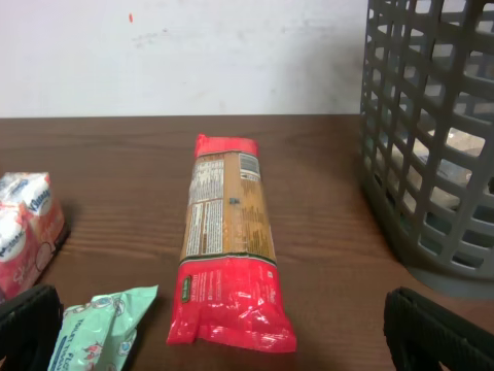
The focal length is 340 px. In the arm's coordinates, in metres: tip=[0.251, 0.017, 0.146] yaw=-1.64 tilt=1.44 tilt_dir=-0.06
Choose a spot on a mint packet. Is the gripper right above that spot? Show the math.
Mint packet: at (97, 336)
Where the gripper would land: below the picture
Offset right in the picture ≈ -0.082 m
Offset up in the picture ≈ 0.060 m
Picture right, in the arm's axes = (cos(yaw), sin(yaw)) = (cos(-1.64), sin(-1.64)) = (-0.069, -0.998)
Picture up, in the arm's axes = (-sin(yaw), cos(yaw)) = (0.998, -0.069)
Move = offset right × picture right + offset up × picture up = -0.082 × (-0.069, -0.998) + 0.060 × (0.998, -0.069) = (0.066, 0.078) m
Target = tip + move = (0.251, 0.017) + (0.066, 0.078) = (0.317, 0.095) m
Distance to move = √(0.066² + 0.078²) = 0.102 m
Lined up (within 0.02 m)? 0.102 ≥ 0.02, so no
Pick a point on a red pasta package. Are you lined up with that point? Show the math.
Red pasta package: at (230, 313)
Where the gripper would land: below the picture
Offset right in the picture ≈ 0.002 m
Offset up in the picture ≈ 0.091 m
Picture right, in the arm's axes = (cos(yaw), sin(yaw)) = (cos(-1.64), sin(-1.64)) = (-0.069, -0.998)
Picture up, in the arm's axes = (-sin(yaw), cos(yaw)) = (0.998, -0.069)
Move = offset right × picture right + offset up × picture up = 0.002 × (-0.069, -0.998) + 0.091 × (0.998, -0.069) = (0.091, -0.008) m
Target = tip + move = (0.251, 0.017) + (0.091, -0.008) = (0.342, 0.009) m
Distance to move = √(0.091² + (-0.008)²) = 0.091 m
Lined up (within 0.02 m)? 0.091 ≥ 0.02, so no
